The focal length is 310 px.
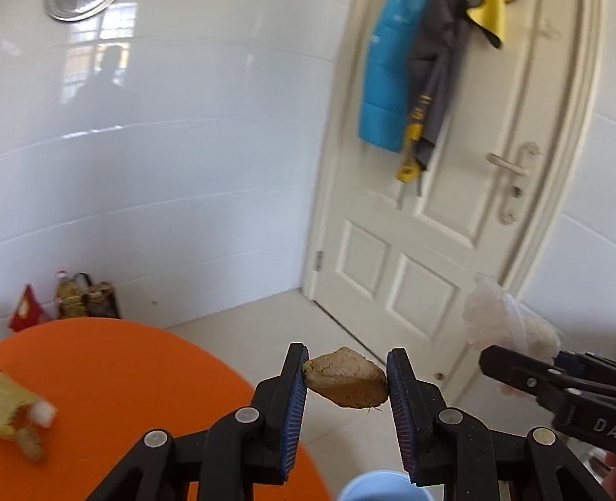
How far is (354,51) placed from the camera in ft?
2.87

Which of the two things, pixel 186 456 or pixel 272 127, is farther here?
pixel 272 127

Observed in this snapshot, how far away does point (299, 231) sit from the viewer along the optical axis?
116.1cm

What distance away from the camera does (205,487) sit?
49 mm

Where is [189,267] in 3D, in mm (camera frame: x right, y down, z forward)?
(-417, 56, 1048)

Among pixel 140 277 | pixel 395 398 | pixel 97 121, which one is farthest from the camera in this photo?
pixel 140 277

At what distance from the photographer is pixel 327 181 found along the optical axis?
1.08m

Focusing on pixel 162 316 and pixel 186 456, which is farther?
pixel 162 316

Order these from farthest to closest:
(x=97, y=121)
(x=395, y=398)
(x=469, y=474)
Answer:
(x=97, y=121) → (x=395, y=398) → (x=469, y=474)

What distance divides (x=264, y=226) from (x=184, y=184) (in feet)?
1.04

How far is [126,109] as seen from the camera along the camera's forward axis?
0.72 metres

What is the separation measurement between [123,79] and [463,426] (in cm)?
97.7

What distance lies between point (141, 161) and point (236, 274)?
21.01 inches

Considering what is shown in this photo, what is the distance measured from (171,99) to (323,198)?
0.62m

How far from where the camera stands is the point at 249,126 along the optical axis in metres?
0.90

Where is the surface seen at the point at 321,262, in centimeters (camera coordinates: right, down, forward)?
(5.4, 4.6, 124.8)

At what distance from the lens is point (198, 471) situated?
0.200 feet

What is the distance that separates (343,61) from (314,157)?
0.34 meters

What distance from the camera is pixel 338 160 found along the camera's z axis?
104.8cm

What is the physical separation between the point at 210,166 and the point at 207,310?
0.55 meters

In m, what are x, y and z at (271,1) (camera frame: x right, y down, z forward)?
(-0.129, -0.726, 0.706)

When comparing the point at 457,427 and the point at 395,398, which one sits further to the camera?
the point at 395,398

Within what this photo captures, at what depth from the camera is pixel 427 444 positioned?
0.06m
